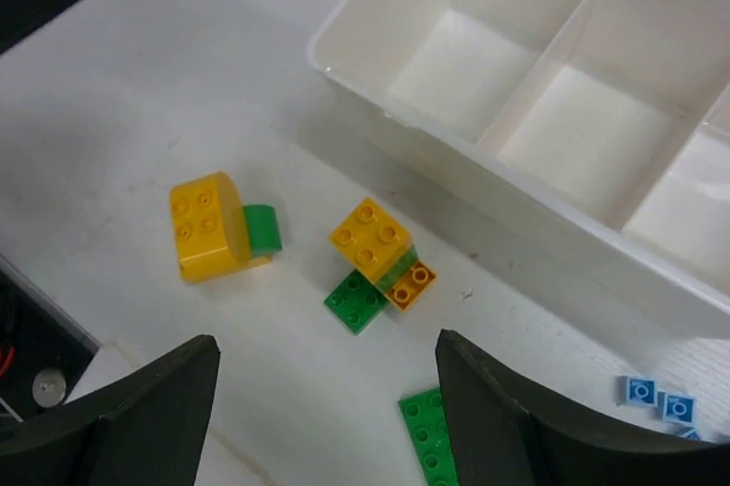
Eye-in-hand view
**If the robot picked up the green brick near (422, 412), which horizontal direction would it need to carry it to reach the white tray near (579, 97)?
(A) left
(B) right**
(B) right

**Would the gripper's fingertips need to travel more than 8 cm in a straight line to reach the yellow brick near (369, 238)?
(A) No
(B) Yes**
(B) Yes

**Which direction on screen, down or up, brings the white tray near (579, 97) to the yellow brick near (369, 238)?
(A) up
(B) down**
(B) down

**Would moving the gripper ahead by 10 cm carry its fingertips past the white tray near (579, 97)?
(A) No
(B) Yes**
(A) No

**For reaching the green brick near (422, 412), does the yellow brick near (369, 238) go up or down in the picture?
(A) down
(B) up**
(A) down

